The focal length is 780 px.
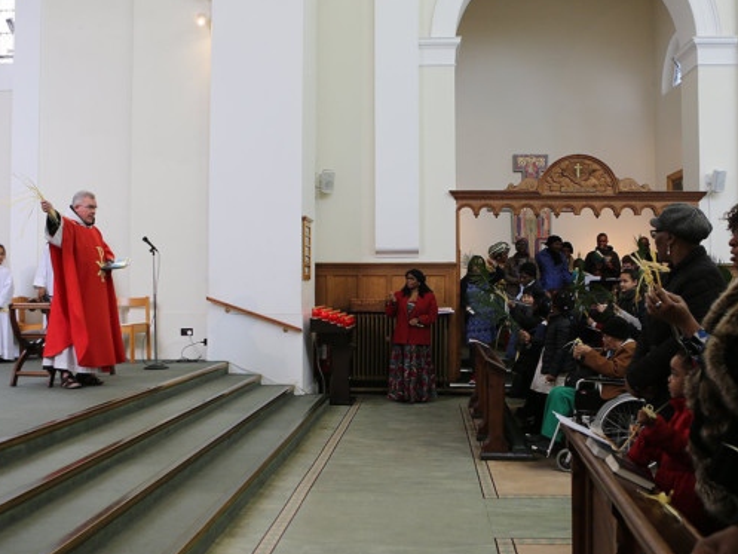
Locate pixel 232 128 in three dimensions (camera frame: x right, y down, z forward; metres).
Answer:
(-1.70, -1.85, 9.76)

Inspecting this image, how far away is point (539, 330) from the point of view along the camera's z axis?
7525 mm

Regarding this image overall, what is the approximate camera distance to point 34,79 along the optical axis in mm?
10948

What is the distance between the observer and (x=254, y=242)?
381 inches

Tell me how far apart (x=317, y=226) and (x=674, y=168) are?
7.62 metres

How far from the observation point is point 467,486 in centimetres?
598

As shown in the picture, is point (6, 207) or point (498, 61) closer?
point (6, 207)

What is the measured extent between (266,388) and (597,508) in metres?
6.29

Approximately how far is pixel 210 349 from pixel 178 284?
1.41 meters

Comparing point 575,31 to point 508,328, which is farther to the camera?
point 575,31

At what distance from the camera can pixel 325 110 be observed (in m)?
11.3

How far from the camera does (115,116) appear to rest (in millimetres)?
10891

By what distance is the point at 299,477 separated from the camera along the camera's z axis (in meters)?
6.25

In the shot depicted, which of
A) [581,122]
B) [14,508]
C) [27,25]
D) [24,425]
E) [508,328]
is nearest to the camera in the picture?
[14,508]

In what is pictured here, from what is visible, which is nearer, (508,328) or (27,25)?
(508,328)

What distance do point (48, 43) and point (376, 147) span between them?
479 cm

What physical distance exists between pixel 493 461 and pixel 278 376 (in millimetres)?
3528

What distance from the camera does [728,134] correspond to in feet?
37.0

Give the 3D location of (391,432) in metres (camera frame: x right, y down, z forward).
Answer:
(0.23, 1.61, 8.04)

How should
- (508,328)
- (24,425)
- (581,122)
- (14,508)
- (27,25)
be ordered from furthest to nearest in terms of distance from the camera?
(581,122) > (27,25) > (508,328) > (24,425) > (14,508)

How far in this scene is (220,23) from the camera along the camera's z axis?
32.3 feet

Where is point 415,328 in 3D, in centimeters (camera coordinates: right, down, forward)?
(58, 66, 989)

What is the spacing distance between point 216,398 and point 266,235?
2.82m
